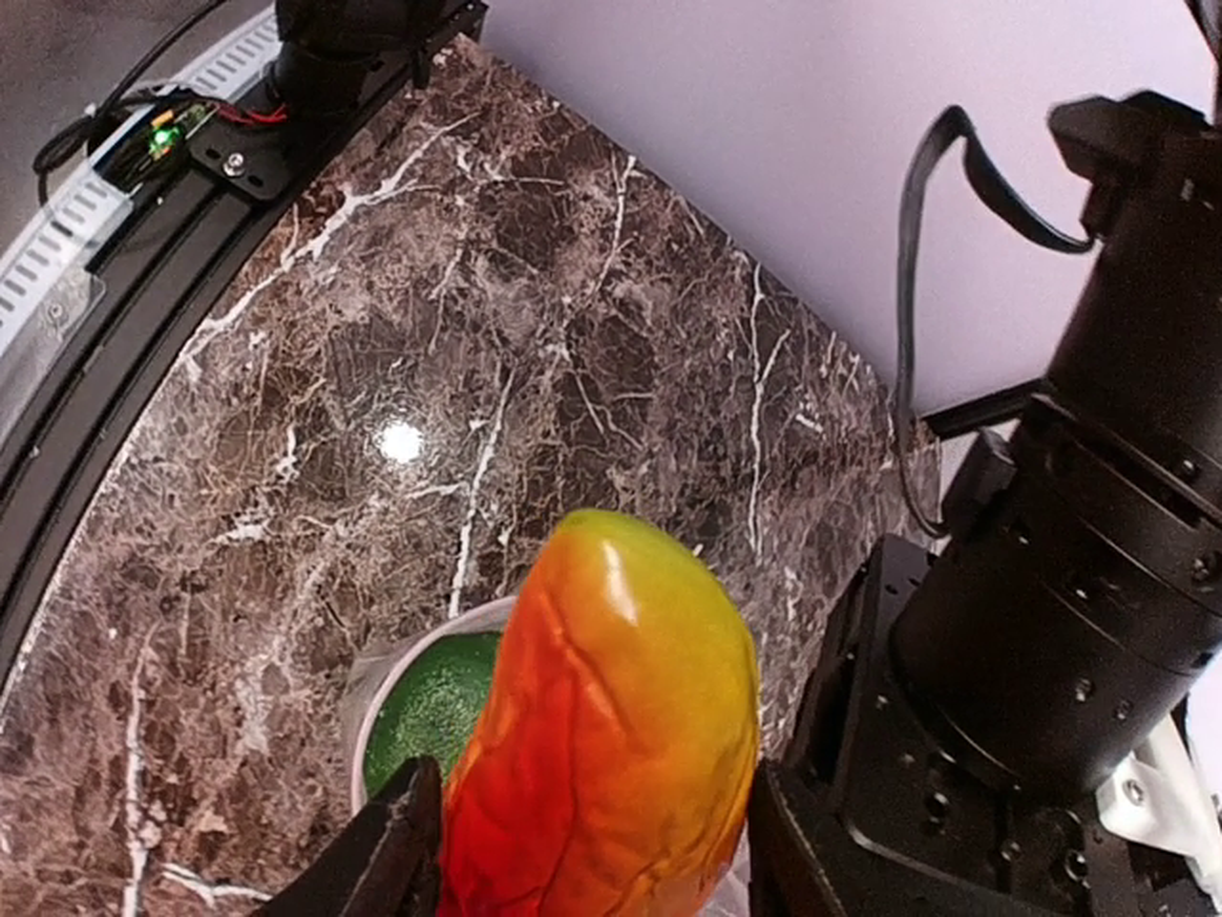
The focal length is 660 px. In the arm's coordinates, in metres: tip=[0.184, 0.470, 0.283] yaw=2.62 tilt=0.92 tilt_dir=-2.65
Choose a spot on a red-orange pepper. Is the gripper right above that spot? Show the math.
Red-orange pepper: pixel (615, 738)
Where the gripper would land: (595, 792)
Offset right in the picture ≈ -0.011 m (as if seen from straight overhead; perspective puts the point's pixel right of the landing spot)
Offset up in the picture ≈ 0.012 m
Picture right, in the arm's axes = (cos(yaw), sin(yaw)) = (cos(2.62), sin(2.62)) = (-0.867, 0.498)
Picture up, in the arm's axes = (-sin(yaw), cos(yaw)) = (-0.498, -0.867)
Move = offset right × picture right + offset up × picture up = -0.011 × (-0.867, 0.498) + 0.012 × (-0.498, -0.867) = (0.004, -0.016) m
New position = tip + move = (0.184, 0.470) + (0.004, -0.016) = (0.188, 0.454) m
Length of the move = √(0.004² + (-0.016)²) = 0.016 m
Lined up (within 0.02 m)? 0.016 < 0.02, so yes
